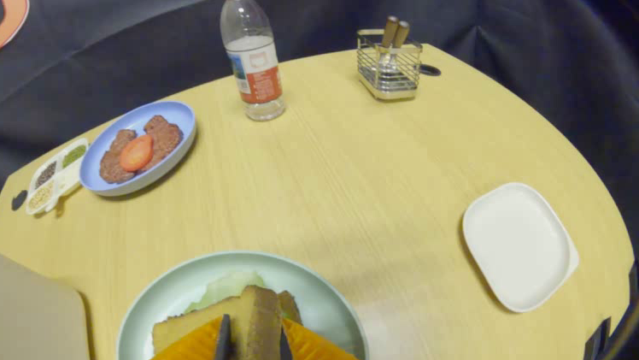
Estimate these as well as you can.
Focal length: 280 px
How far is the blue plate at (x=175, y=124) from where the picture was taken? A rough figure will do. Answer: 0.38 m.
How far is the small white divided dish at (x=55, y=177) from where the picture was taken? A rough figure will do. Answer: 0.31 m.
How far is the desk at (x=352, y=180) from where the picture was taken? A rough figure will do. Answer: 0.32 m.
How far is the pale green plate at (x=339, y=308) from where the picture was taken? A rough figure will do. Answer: 0.19 m.
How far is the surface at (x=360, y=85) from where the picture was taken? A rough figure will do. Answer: 0.48 m.
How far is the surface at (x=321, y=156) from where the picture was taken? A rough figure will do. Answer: 0.35 m.
